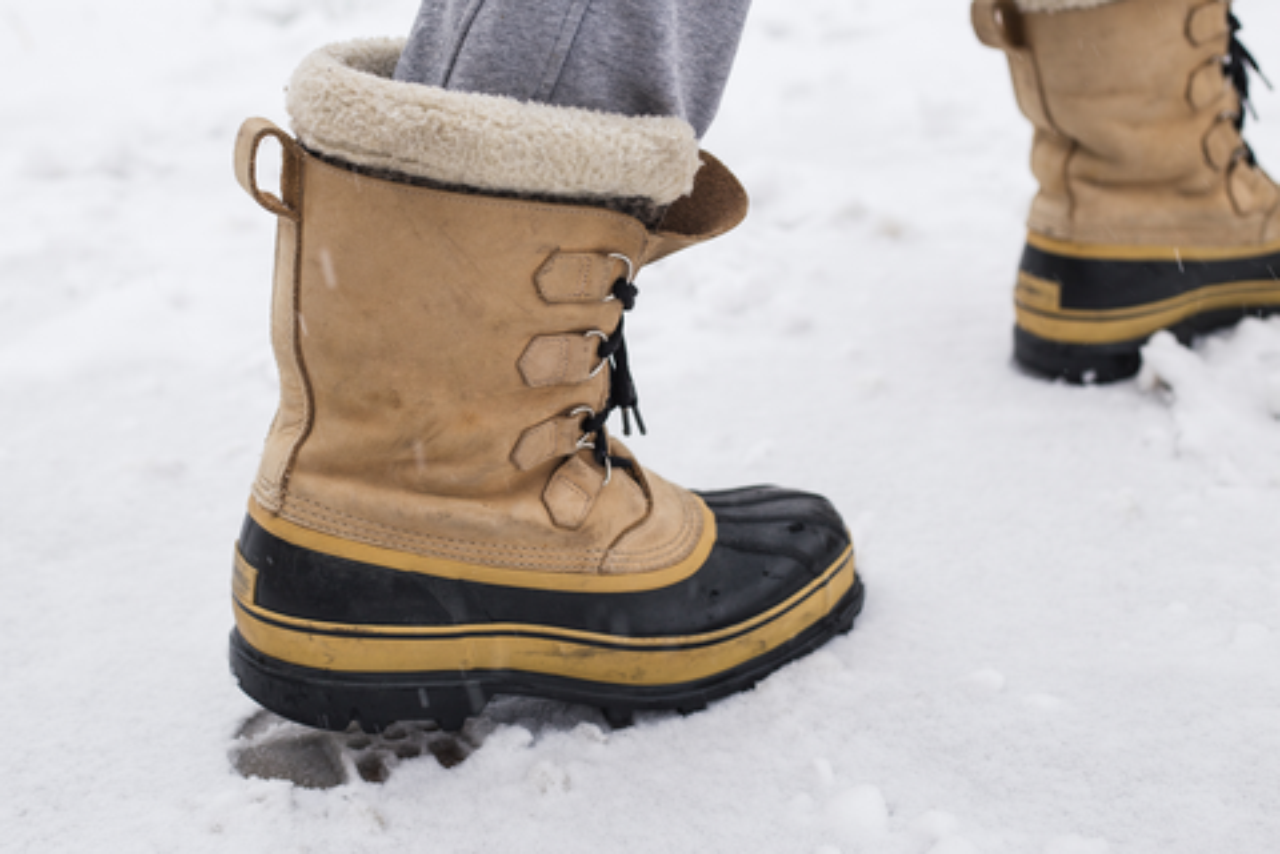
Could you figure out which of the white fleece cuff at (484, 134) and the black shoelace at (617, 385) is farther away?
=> black shoelace
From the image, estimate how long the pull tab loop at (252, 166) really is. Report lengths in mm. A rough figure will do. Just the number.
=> 49
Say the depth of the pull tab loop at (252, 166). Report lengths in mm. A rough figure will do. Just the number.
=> 647
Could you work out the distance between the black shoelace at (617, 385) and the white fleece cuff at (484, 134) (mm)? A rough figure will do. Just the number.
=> 185
